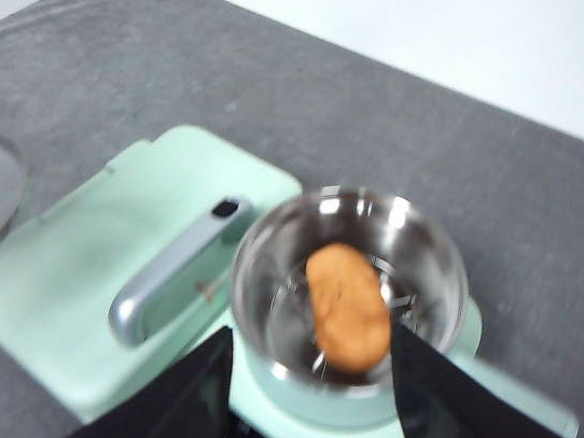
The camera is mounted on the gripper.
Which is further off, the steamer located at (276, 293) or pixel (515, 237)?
pixel (515, 237)

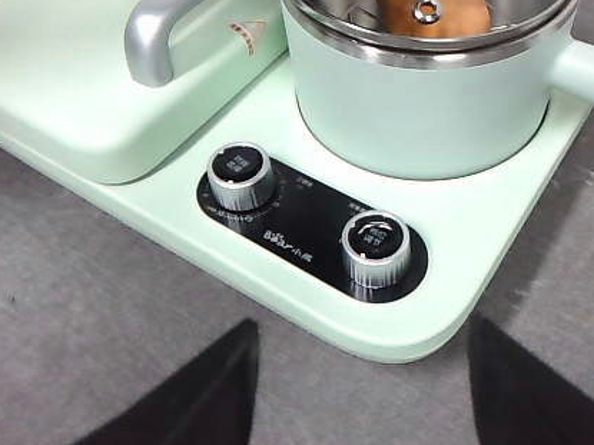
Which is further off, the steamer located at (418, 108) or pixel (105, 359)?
pixel (105, 359)

